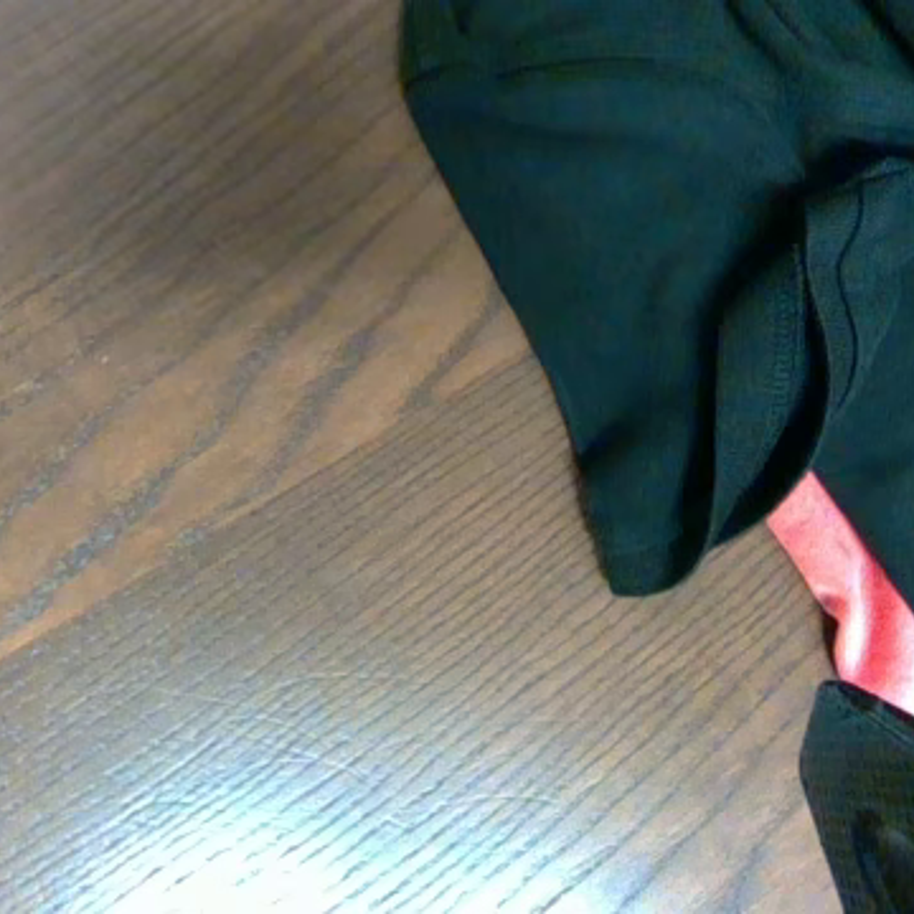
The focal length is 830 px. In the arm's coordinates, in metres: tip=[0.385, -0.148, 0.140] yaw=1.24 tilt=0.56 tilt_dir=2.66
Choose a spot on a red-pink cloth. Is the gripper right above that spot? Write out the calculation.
Red-pink cloth: pixel (887, 658)
Where the gripper would land: (347, 633)
Offset right in the picture: about 0.165 m
Offset up in the picture: about -0.008 m
Picture right, in the arm's axes = (cos(yaw), sin(yaw)) = (cos(1.24), sin(1.24)) = (0.325, 0.946)
Picture up, in the arm's axes = (-sin(yaw), cos(yaw)) = (-0.946, 0.325)
Move = offset right * picture right + offset up * picture up = 0.165 * (0.325, 0.946) + (-0.008) * (-0.946, 0.325) = (0.061, 0.153) m
Target = tip + move = (0.385, -0.148) + (0.061, 0.153) = (0.446, 0.005) m
Length of the move = sqrt(0.061^2 + 0.153^2) = 0.165 m
Lined up (within 0.02 m)? 0.165 >= 0.02, so no
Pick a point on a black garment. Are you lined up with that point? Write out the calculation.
Black garment: pixel (836, 214)
Where the gripper would land: (347, 633)
Offset right in the picture: about 0.138 m
Offset up in the picture: about 0.121 m
Picture right, in the arm's axes = (cos(yaw), sin(yaw)) = (cos(1.24), sin(1.24)) = (0.325, 0.946)
Picture up, in the arm's axes = (-sin(yaw), cos(yaw)) = (-0.946, 0.325)
Move = offset right * picture right + offset up * picture up = 0.138 * (0.325, 0.946) + 0.121 * (-0.946, 0.325) = (-0.070, 0.170) m
Target = tip + move = (0.385, -0.148) + (-0.070, 0.170) = (0.315, 0.022) m
Length of the move = sqrt((-0.070)^2 + 0.170^2) = 0.184 m
Lined up (within 0.02 m)? 0.184 >= 0.02, so no
